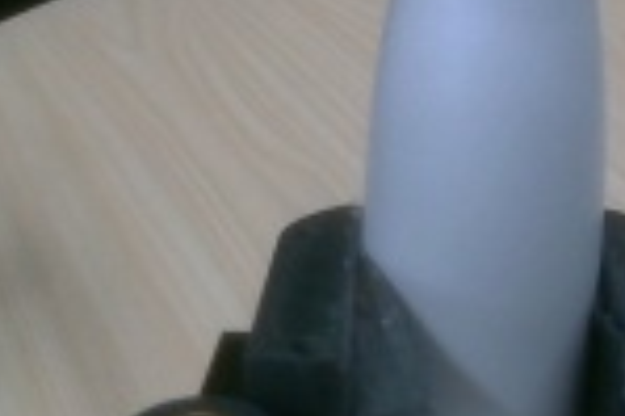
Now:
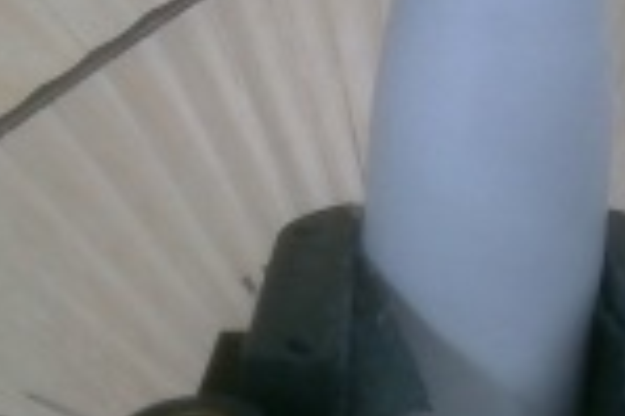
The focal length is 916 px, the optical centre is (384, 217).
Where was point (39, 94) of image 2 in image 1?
hidden
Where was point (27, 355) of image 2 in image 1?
out of view
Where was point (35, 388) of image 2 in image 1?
out of view
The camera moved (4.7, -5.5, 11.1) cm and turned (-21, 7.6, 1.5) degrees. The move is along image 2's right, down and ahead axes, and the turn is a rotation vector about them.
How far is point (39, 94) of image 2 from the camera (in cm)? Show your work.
Match in image 1: hidden, so can't triangulate
Depth by eye ≈ 21.1 cm
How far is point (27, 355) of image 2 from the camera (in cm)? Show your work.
Match in image 1: out of view, so can't triangulate
Depth by eye ≈ 18.9 cm
